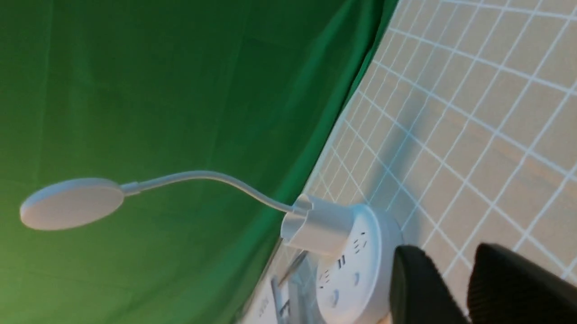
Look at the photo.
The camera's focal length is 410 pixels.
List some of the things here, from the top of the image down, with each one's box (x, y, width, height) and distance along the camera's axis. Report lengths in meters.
- green curtain: [0, 0, 396, 324]; 0.641 m
- white desk lamp: [20, 171, 382, 153]; 0.430 m

